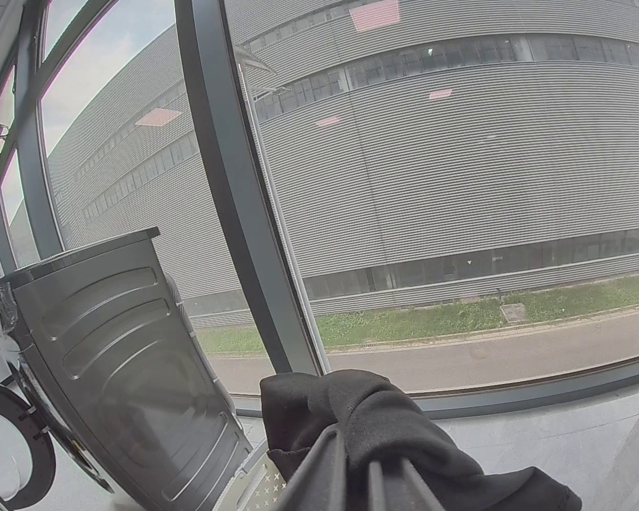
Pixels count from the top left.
Depth check: is the spot at x=197, y=383 in front of the spot at x=373, y=314 from the camera's point of view?
Answer:
yes
the depth at the spot at x=116, y=352? A rough figure will do. Don't use digits.
Answer:
forty-seven centimetres
What's the as-the-crow-flies distance from the spot at x=197, y=383 to the spot at x=243, y=215? A rough figure will do. Don't use digits.
Answer:
forty-seven centimetres
How far is it from the spot at x=228, y=158 over to the spot at x=242, y=411? A rough figure will do. Don't use digits.
Answer:
ninety-nine centimetres
Compared with the spot at x=228, y=158, is the spot at x=242, y=411 closer to the camera?
Answer:
no
What's the as-the-crow-flies distance from the spot at x=373, y=314 to the spot at x=387, y=40? A rough figure will do. Don't use digits.
Answer:
seventy-seven centimetres
